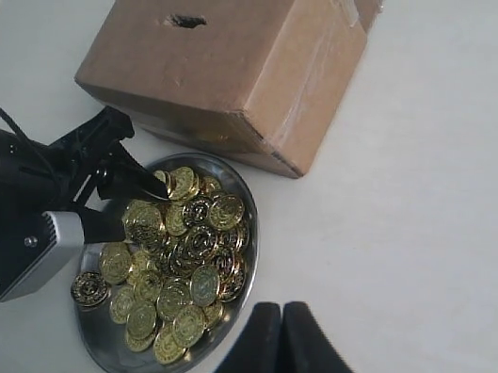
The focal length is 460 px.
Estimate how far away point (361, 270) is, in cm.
33.3
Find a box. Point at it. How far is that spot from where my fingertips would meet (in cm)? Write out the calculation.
Where the fingertips would meet: at (277, 331), depth: about 12.0 cm
Box: at (241, 80), depth: about 30.0 cm
Ahead = object depth - fingertip depth = 30.0 - 12.0 = 18.0 cm
Right of the fingertips: about -2.4 cm
Down from the fingertips: about -11.4 cm
Straight-line distance = sqrt(ahead^2 + right^2 + down^2) = sqrt(18.0^2 + (-2.4)^2 + (-11.4)^2) = 21.4 cm
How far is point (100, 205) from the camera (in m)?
0.496
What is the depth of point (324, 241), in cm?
35.5
